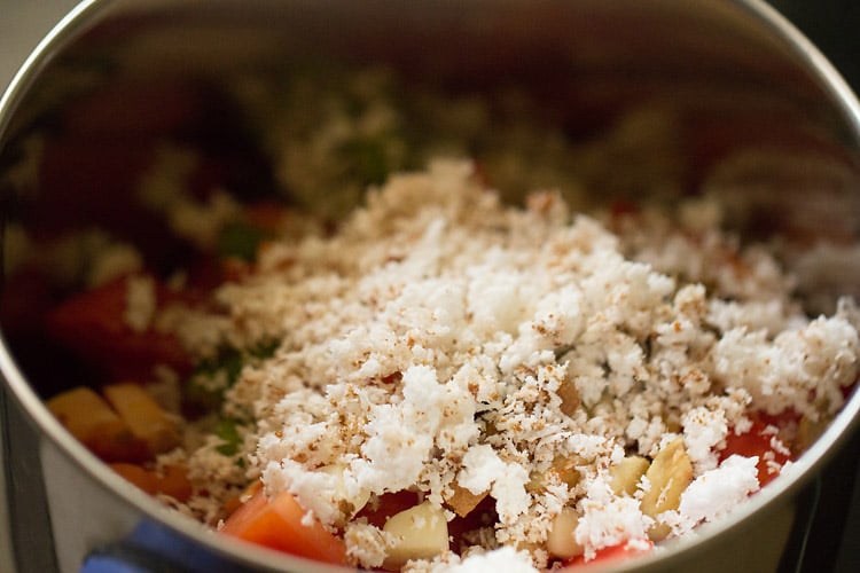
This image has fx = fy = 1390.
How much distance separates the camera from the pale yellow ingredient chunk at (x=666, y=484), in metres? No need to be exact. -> approximately 0.16 metres
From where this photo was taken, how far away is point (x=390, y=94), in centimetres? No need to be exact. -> approximately 21 centimetres
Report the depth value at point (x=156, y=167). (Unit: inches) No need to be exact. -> approximately 8 inches
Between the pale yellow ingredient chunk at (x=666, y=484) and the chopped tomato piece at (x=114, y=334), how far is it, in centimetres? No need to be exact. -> approximately 8 centimetres
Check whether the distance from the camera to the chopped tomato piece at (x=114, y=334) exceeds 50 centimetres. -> no
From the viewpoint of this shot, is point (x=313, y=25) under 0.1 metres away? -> no
